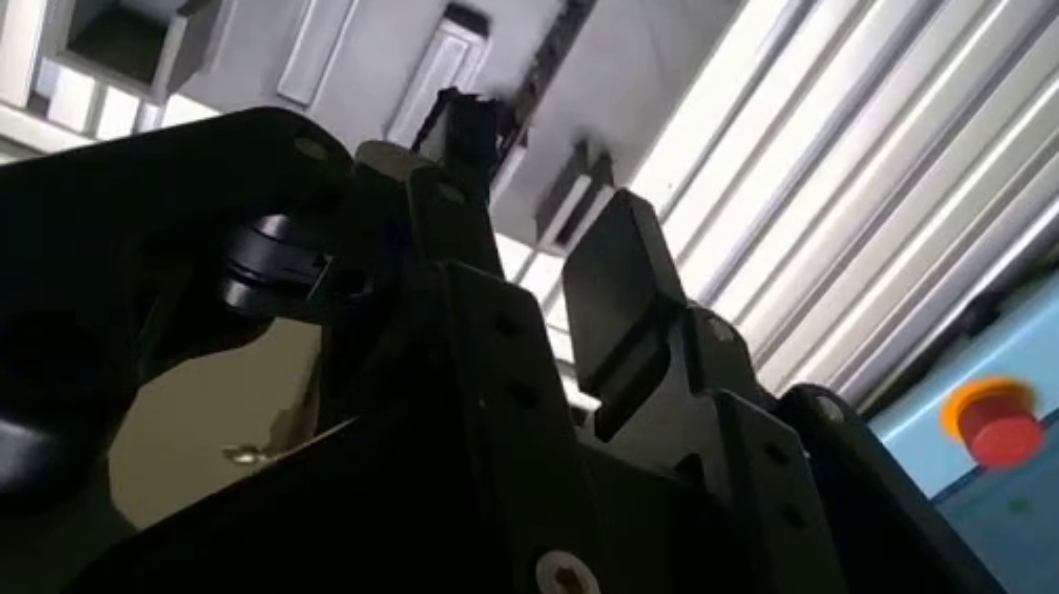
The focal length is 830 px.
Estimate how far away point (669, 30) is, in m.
0.290
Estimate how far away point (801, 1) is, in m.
0.291
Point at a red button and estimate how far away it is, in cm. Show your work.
Position in the image: (1001, 433)
Edge pixels: (966, 443), (1037, 419)
Size in the image = sqrt((1037 - 966)**2 + (443 - 419)**2) = 75 px
Actual size ~ 2.8 cm
Distance = focal length * actual size / size in the image = 830 * 2.8 / 75 = 31.0 cm
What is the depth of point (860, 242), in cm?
34.2
